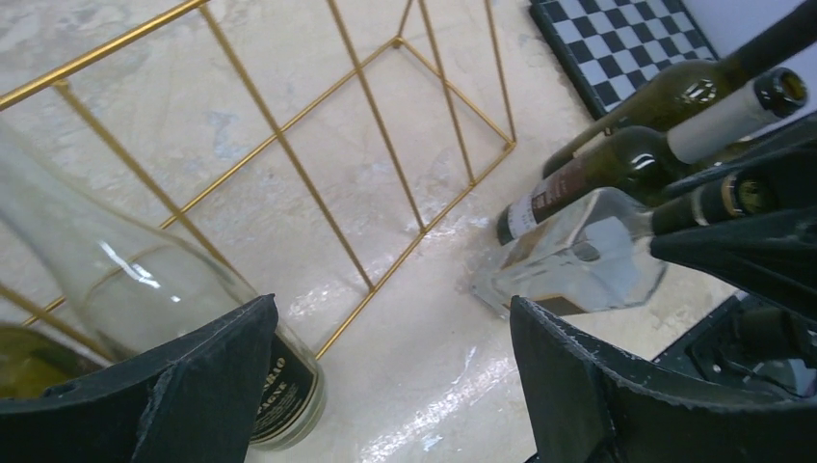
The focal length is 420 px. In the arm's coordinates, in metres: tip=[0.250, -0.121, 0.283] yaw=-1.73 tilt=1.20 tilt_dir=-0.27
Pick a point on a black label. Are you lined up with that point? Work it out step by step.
Black label: pixel (290, 383)
Going straight down, the gripper lands at: (327, 351)
Offset right in the picture ≈ -0.032 m
Offset up in the picture ≈ -0.028 m
Picture right, in the arm's axes = (cos(yaw), sin(yaw)) = (cos(-1.73), sin(-1.73)) = (-0.159, -0.987)
Picture up, in the arm's axes = (-sin(yaw), cos(yaw)) = (0.987, -0.159)
Move = offset right · picture right + offset up · picture up = -0.032 · (-0.159, -0.987) + (-0.028) · (0.987, -0.159) = (-0.023, 0.036) m
New position = tip + move = (0.250, -0.121) + (-0.023, 0.036) = (0.227, -0.085) m
Length of the move = √((-0.023)² + 0.036²) = 0.043 m
Lined up (within 0.02 m)? 0.043 ≥ 0.02, so no
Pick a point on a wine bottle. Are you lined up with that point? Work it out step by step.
Wine bottle: pixel (580, 265)
Going straight down, the gripper lands at: (327, 351)
Offset right in the picture ≈ 0.142 m
Offset up in the picture ≈ 0.044 m
Picture right, in the arm's axes = (cos(yaw), sin(yaw)) = (cos(-1.73), sin(-1.73)) = (-0.159, -0.987)
Picture up, in the arm's axes = (-sin(yaw), cos(yaw)) = (0.987, -0.159)
Move = offset right · picture right + offset up · picture up = 0.142 · (-0.159, -0.987) + 0.044 · (0.987, -0.159) = (0.021, -0.147) m
New position = tip + move = (0.250, -0.121) + (0.021, -0.147) = (0.271, -0.268) m
Length of the move = √(0.021² + (-0.147)²) = 0.148 m
Lined up (within 0.02 m)? 0.148 ≥ 0.02, so no
